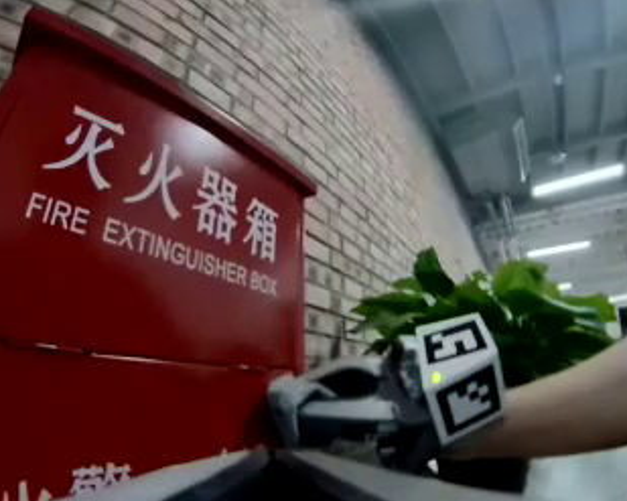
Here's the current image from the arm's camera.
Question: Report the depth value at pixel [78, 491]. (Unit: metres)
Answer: 0.115 metres

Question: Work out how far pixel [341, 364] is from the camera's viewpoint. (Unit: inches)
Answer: 12.1 inches

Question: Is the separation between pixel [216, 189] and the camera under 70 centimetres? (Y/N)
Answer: Y

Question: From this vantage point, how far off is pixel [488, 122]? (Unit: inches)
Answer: 109.9 inches

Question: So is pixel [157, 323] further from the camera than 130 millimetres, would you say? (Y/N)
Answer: Y

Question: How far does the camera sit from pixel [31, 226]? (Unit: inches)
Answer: 5.5 inches

